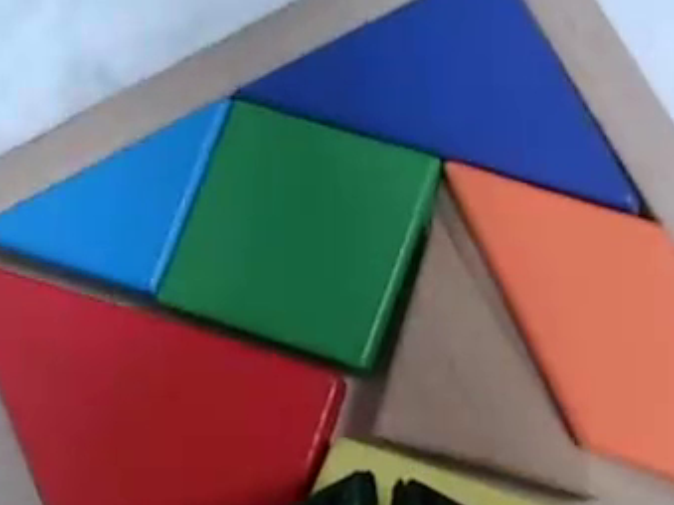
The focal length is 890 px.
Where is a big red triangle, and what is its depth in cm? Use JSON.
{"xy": [144, 436], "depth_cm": 14.2}
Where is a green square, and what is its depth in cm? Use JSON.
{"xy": [303, 235], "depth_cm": 14.3}
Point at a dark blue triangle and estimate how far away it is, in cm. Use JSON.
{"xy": [450, 76], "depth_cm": 14.6}
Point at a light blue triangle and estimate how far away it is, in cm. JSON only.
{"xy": [104, 217], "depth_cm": 14.9}
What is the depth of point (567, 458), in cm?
13.7
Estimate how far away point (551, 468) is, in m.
0.137
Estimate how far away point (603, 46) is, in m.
0.147
